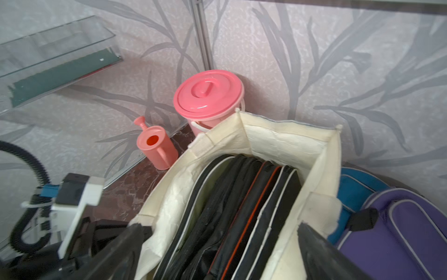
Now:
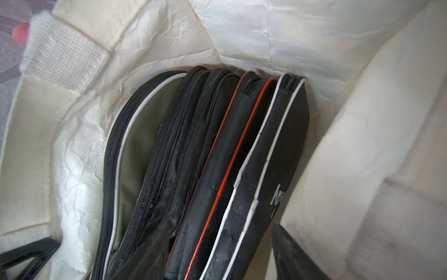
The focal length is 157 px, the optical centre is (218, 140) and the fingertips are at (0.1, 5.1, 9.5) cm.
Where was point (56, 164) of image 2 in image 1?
[169, 187]
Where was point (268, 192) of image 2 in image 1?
[277, 224]
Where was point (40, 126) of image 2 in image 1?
[175, 167]
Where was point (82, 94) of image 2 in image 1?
[197, 158]
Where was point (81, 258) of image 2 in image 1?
[161, 246]
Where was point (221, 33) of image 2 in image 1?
[255, 143]
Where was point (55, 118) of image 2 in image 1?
[181, 166]
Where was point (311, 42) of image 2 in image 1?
[294, 153]
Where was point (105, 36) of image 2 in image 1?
[215, 140]
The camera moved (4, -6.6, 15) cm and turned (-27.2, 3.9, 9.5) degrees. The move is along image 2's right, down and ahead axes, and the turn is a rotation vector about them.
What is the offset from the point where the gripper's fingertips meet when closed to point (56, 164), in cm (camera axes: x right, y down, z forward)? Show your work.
In image 1: (169, 187)
Lens distortion: small
With the camera's turn undone = (169, 187) rotated by (27.2, -3.9, -9.5) degrees = (161, 120)
Disparity in x = 161 − 56 = 105 px
Pixels from centre = 161 − 218 = -57 px
Depth = (focal length × move right − pixels from centre × move ahead) ÷ disparity = (157 × 4 − (-57) × 15) ÷ 105 = (628 − (-855)) ÷ 105 = 1483 ÷ 105 = 14.1 cm
Right of the camera ≈ -14.6 cm
Down from the camera ≈ 2.0 cm
From the fingertips = (right, down, depth) − fingertips = (-14.6, 2.0, 14.1) − (0.1, 5.1, 9.5) = (-14.7, -3.1, 4.6) cm
Would closing now pinch that exact spot? no
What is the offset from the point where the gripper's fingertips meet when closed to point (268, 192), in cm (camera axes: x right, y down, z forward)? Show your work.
In image 1: (277, 224)
Lens distortion: small, but non-square pixels can throw off triangulation
Depth by eye ≈ 14.4 cm
Right of the camera ≈ 4.5 cm
Down from the camera ≈ 4.4 cm
From the fingertips = (right, down, depth) − fingertips = (4.5, 4.4, 14.4) − (0.1, 5.1, 9.5) = (4.4, -0.7, 4.9) cm
Would closing now pinch that exact spot? no
